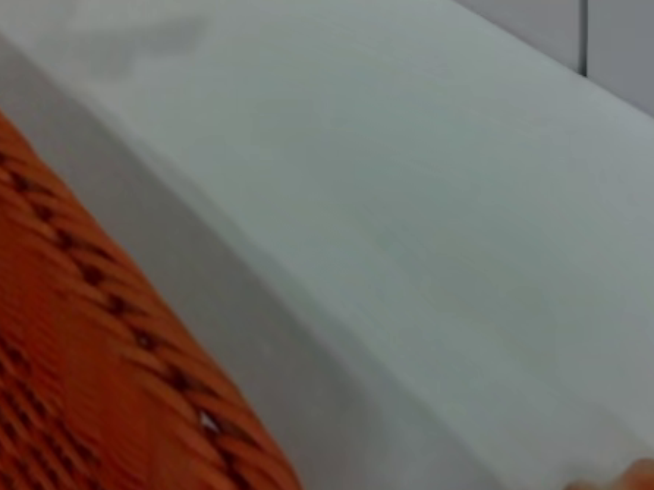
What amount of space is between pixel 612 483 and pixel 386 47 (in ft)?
0.589

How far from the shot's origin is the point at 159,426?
18.4cm

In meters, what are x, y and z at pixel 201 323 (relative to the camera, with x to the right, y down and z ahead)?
(-0.040, 0.025, 0.285)

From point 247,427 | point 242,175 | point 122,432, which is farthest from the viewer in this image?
point 242,175

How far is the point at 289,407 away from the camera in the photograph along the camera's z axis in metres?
0.262

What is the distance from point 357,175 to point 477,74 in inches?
2.28

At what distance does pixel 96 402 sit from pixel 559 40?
19.0cm

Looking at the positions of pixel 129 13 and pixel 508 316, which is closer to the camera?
pixel 508 316

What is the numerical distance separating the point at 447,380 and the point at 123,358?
0.106 m

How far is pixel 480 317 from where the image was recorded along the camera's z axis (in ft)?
0.864

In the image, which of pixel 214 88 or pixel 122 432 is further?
pixel 214 88

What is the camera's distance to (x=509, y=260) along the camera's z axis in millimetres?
272

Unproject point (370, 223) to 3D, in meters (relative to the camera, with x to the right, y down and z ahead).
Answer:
(0.014, -0.007, 0.291)

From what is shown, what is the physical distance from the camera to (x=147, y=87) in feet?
1.144

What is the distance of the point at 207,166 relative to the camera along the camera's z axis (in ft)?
1.051

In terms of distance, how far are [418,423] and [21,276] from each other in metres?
0.116

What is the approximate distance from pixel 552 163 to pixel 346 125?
0.242 ft

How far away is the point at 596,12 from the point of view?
27.8 cm

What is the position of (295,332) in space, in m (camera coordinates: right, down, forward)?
(-0.010, 0.027, 0.275)

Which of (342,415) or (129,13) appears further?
(129,13)

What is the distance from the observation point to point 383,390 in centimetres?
25.8

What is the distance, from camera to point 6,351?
0.939 feet

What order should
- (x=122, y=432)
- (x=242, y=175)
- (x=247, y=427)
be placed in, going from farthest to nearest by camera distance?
1. (x=242, y=175)
2. (x=122, y=432)
3. (x=247, y=427)
